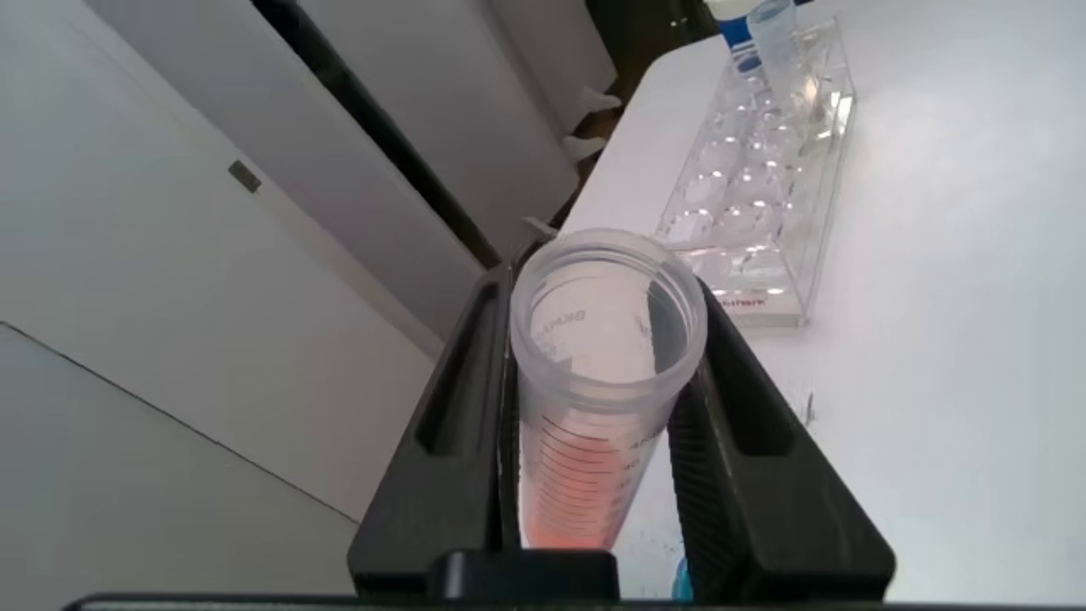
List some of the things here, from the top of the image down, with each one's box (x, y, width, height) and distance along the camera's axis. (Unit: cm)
white cabinet: [0, 0, 433, 518], 75.8 cm
blue cap: [718, 17, 34, 31], 50.7 cm

